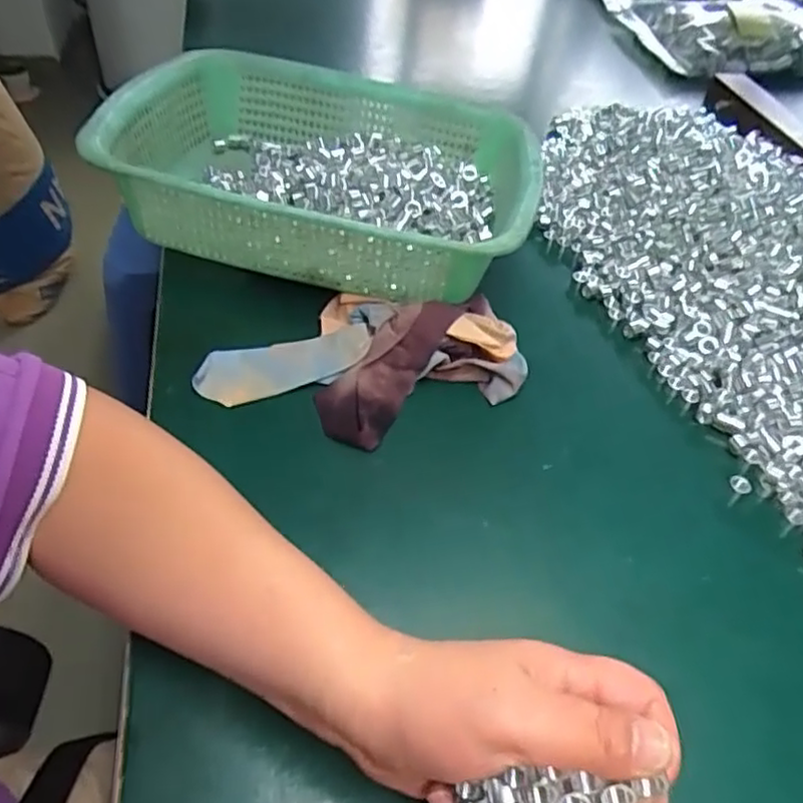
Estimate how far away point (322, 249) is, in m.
0.473
